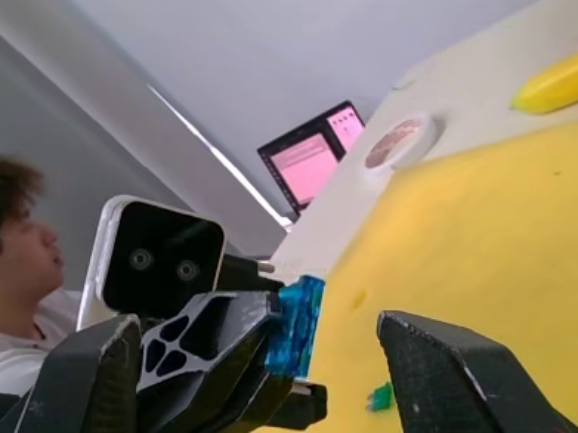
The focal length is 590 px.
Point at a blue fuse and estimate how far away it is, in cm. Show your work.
Pixel: (297, 328)
Edge pixels: (285, 374), (303, 275)
Apparent span = sqrt((303 - 285)**2 + (374 - 275)**2) = 101 px
True span ~ 2.0 cm
Depth = focal length * true span / apparent span = 590 * 2.0 / 101 = 11.7 cm
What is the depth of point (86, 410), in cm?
6.8
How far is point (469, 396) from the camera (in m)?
0.07
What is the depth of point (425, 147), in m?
0.67
